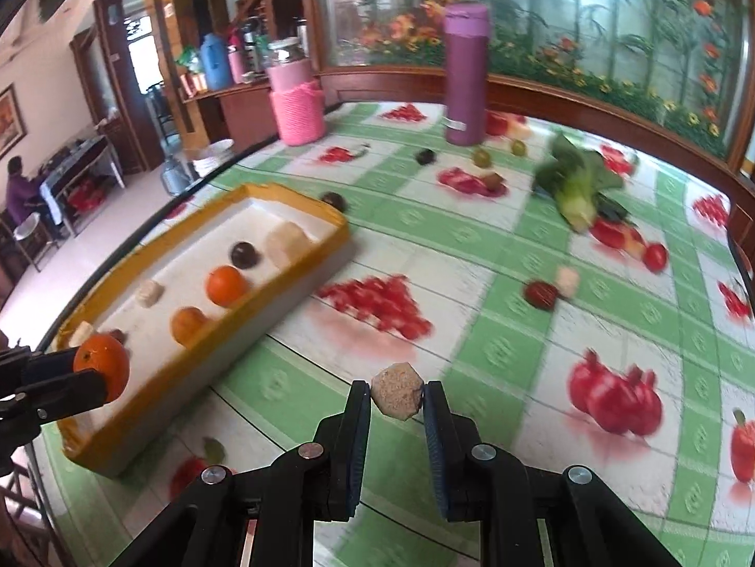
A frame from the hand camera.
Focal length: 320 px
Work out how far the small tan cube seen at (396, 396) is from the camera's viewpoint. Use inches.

The small tan cube seen at (396, 396) has a depth from the camera of 4.7 in.

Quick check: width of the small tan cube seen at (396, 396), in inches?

Edge to edge, the small tan cube seen at (396, 396) spans 0.8 in.

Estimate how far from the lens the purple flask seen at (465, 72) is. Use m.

From where the picture was taken, the purple flask seen at (465, 72) is about 0.336 m away.

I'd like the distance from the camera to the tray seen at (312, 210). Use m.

Measured from the camera, the tray seen at (312, 210) is 0.270 m away.

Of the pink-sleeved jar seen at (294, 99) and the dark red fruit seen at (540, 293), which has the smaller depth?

From the camera's viewpoint, the closer of the pink-sleeved jar seen at (294, 99) and the dark red fruit seen at (540, 293) is the dark red fruit.

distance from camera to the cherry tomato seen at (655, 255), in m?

In camera coordinates, the cherry tomato seen at (655, 255) has a depth of 0.242 m.

